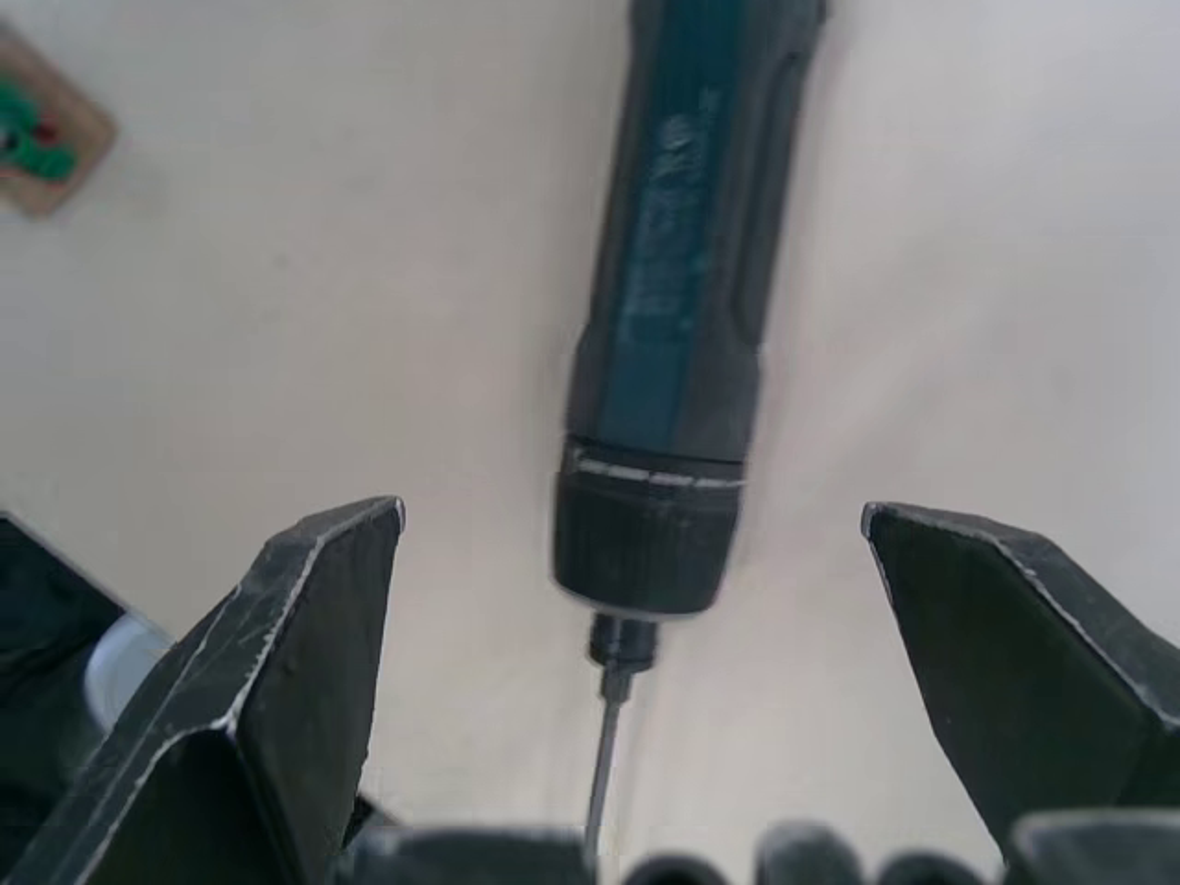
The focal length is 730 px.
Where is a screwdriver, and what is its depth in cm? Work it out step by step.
Pixel: (660, 404)
Edges: (568, 405), (750, 435)
Span in the image = √((750 - 568)² + (435 - 405)²) = 184 px
Actual span ≈ 3.7 cm
Depth = focal length × actual span / span in the image = 730 × 3.7 / 184 = 14.7 cm
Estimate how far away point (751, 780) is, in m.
0.171
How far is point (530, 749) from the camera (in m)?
0.179
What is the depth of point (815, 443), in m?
0.165
